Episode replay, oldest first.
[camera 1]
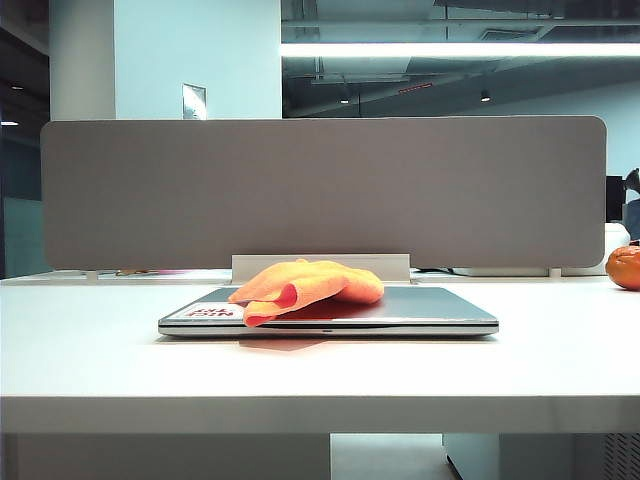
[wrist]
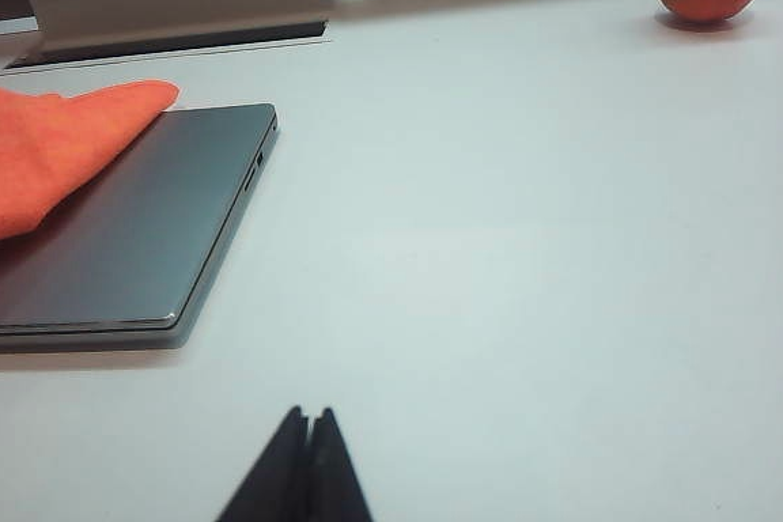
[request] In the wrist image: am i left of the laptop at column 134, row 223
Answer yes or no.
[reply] no
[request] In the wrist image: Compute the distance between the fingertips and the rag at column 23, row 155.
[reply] about 36.8 cm
